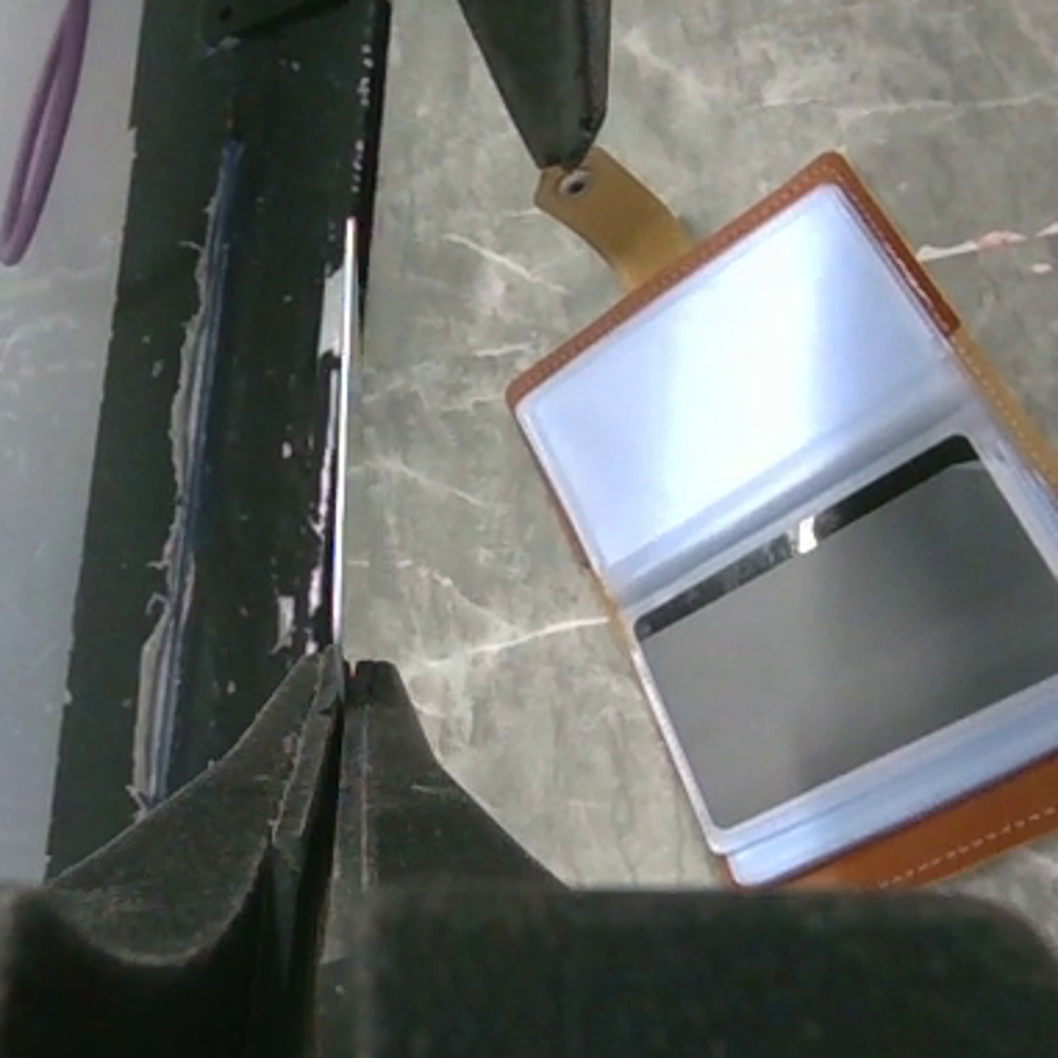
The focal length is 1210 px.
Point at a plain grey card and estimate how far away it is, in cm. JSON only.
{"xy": [895, 620], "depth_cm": 25.1}
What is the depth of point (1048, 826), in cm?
22.9
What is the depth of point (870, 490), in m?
0.261
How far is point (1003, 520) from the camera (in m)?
0.243
